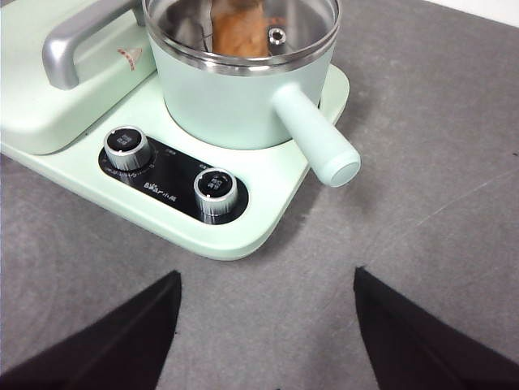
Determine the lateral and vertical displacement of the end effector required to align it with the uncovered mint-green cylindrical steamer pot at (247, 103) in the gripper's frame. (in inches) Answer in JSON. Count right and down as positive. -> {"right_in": -0.6, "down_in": -1.4}
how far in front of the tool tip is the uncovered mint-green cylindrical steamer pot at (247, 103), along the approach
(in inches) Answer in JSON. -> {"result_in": 7.2}
